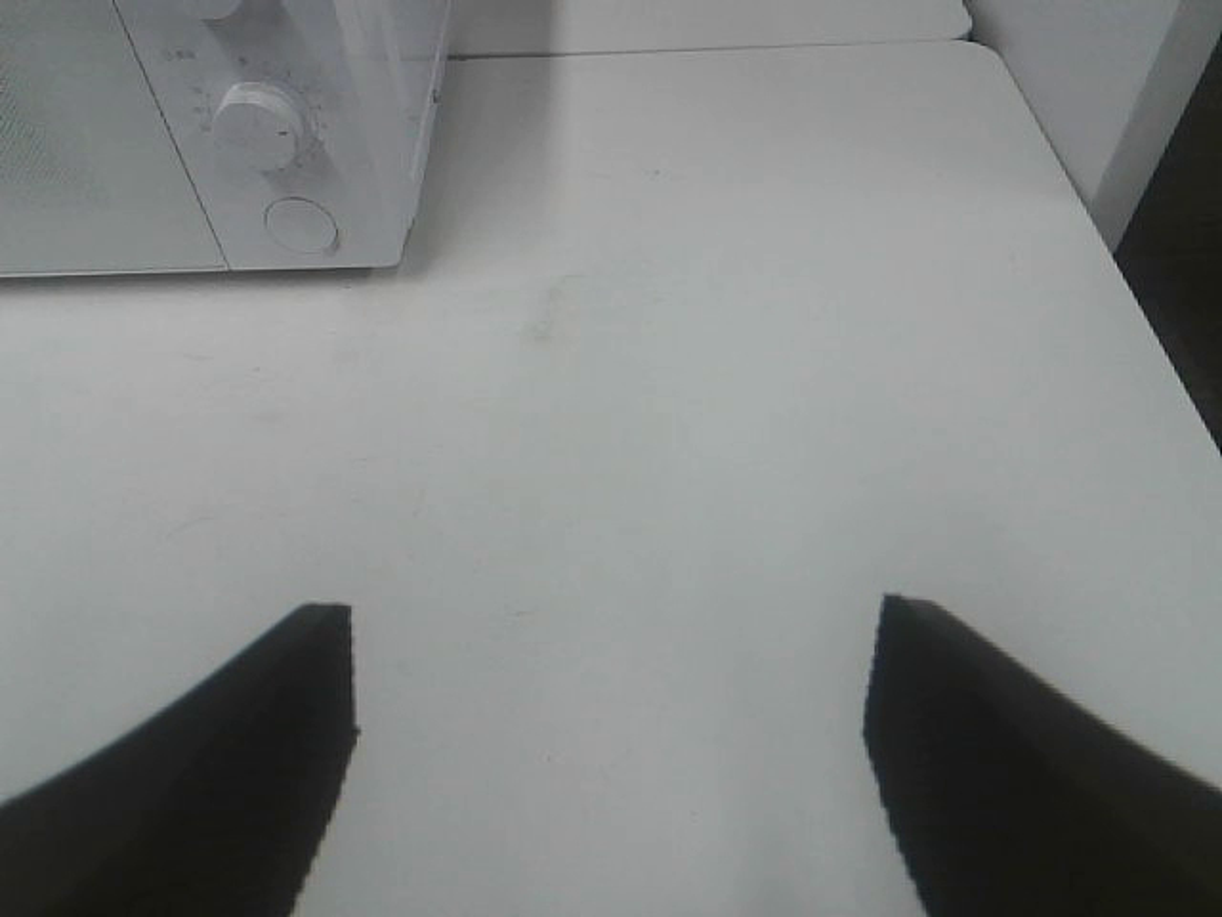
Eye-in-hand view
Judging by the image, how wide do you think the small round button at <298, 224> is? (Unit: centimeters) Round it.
Maybe 4 centimeters.
